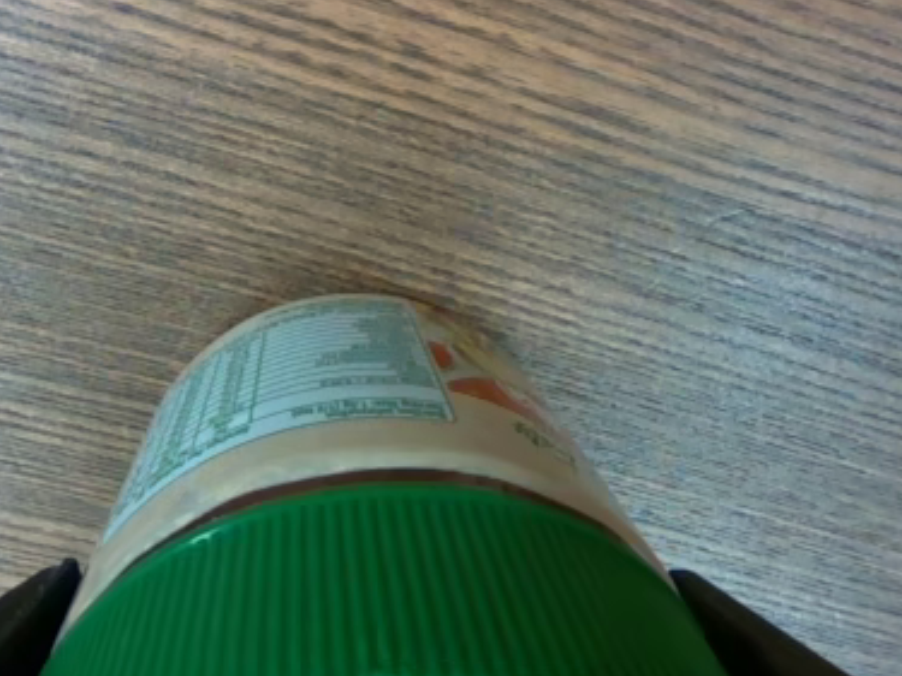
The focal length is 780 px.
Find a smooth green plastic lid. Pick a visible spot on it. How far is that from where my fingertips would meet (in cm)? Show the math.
Where the fingertips would meet: at (368, 606), depth ~ 9.5 cm
Smooth green plastic lid: at (374, 619), depth ~ 5.7 cm
Forward = object depth - fingertip depth = 5.7 - 9.5 = -3.8 cm
Right of the fingertips ~ 0.0 cm
Down from the fingertips ~ -1.3 cm
Total distance = sqrt(forward**2 + right**2 + down**2) = sqrt((-3.8)**2 + 0.0**2 + (-1.3)**2) = 4.0 cm
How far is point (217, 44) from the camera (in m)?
0.111
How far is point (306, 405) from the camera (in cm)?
8.3
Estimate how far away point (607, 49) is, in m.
0.115
